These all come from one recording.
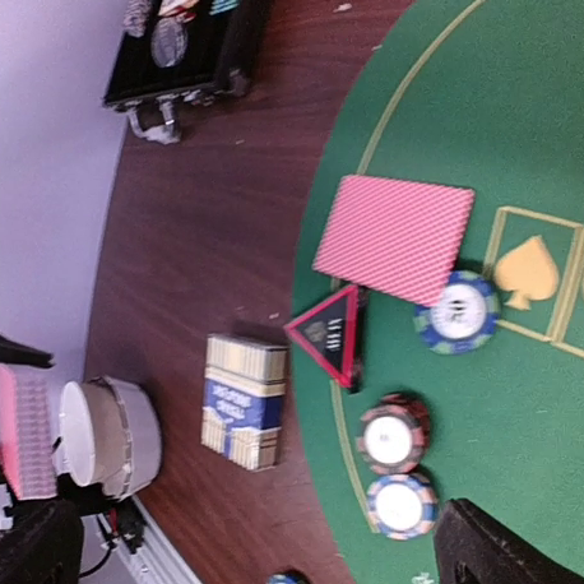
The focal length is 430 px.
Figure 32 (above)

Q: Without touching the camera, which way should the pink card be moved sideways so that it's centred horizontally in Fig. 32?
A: Left.
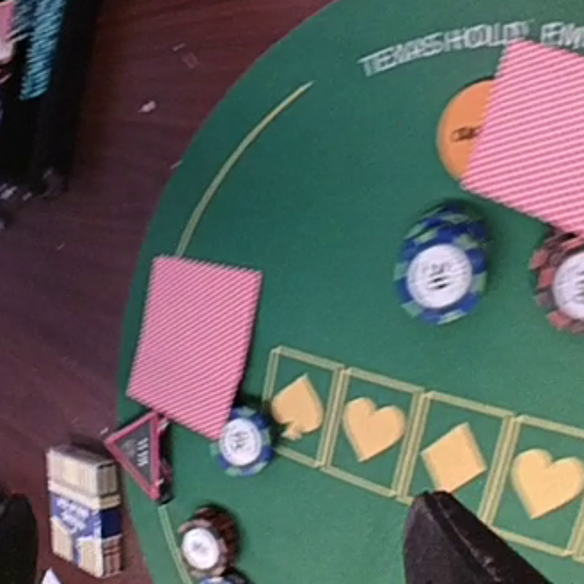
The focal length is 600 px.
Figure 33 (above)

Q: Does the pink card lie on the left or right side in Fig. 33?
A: Left.
